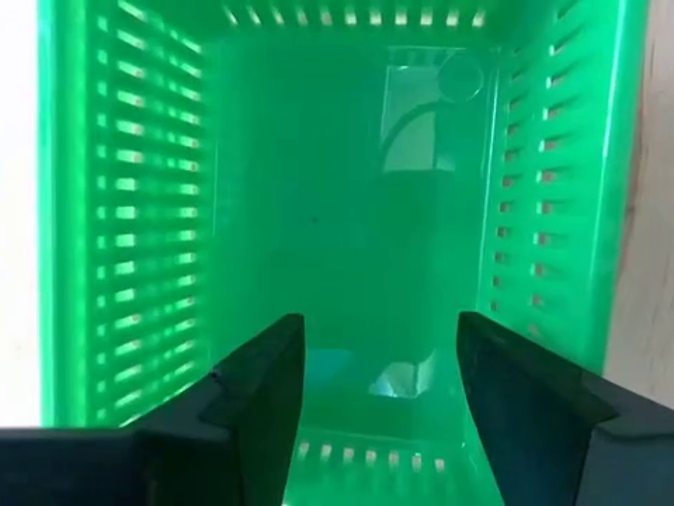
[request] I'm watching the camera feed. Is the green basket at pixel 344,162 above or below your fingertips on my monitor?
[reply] above
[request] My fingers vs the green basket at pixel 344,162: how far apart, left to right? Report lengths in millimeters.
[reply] 11 to the left
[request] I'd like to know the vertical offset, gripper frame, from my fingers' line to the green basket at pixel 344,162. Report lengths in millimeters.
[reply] 33 up
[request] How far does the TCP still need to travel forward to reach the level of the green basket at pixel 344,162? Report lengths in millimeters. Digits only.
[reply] 60
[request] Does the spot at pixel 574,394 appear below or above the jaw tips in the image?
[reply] below
